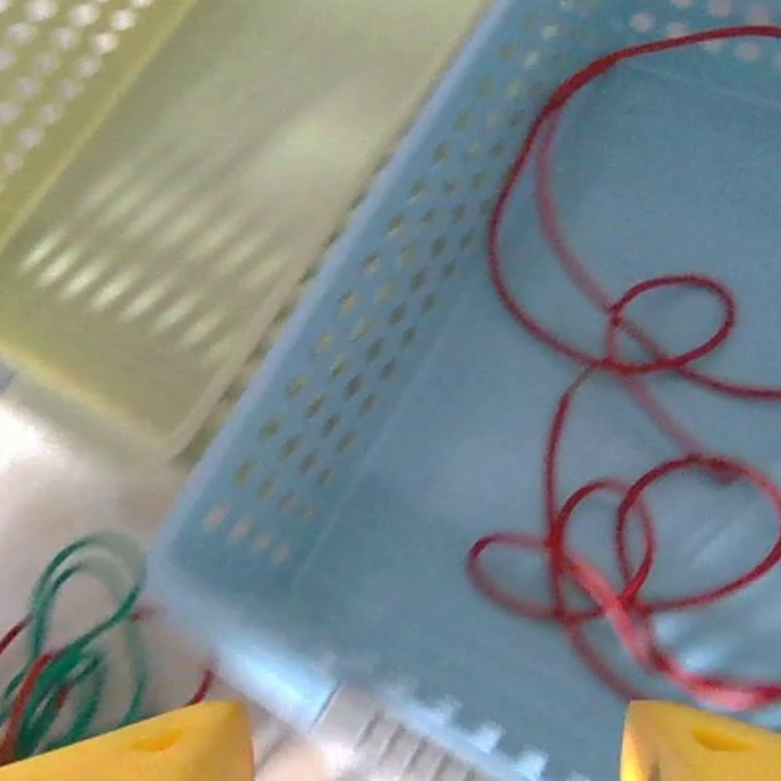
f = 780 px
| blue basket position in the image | <373, 460> |
